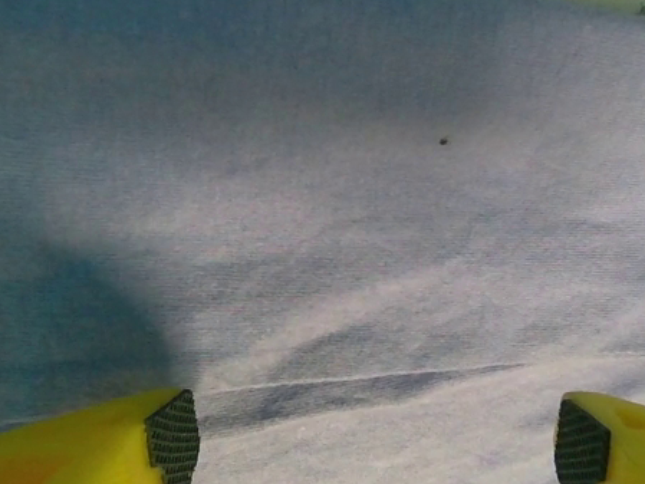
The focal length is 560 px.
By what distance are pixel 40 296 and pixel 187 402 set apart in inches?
1.13

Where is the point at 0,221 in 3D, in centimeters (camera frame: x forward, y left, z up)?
(8.6, 4.7, 0.3)

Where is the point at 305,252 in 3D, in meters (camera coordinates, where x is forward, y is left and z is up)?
(0.103, 0.003, -0.002)

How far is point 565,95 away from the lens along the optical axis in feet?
0.333

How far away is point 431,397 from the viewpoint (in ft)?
0.430

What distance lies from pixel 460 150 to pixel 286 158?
3.2 cm

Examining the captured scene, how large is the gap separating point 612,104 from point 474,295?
0.158 ft

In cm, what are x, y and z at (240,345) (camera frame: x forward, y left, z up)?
(10.9, 1.5, -1.9)

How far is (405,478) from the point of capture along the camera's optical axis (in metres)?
0.143

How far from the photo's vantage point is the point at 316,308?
10.9 cm

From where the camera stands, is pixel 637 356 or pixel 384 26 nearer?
pixel 384 26

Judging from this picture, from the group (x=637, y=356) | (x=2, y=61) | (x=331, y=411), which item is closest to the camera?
(x=2, y=61)

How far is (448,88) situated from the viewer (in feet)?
0.309

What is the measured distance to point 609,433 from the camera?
72mm

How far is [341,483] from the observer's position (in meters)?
0.136

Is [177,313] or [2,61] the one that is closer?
[2,61]

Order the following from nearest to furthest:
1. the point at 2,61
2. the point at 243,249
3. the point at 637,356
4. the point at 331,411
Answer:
the point at 2,61
the point at 243,249
the point at 331,411
the point at 637,356

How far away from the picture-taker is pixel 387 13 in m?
0.085

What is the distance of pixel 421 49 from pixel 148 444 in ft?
0.236

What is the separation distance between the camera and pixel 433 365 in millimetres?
126

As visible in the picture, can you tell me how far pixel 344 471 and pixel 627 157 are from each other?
9.6 centimetres

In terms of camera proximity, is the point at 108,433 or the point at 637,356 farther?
the point at 637,356
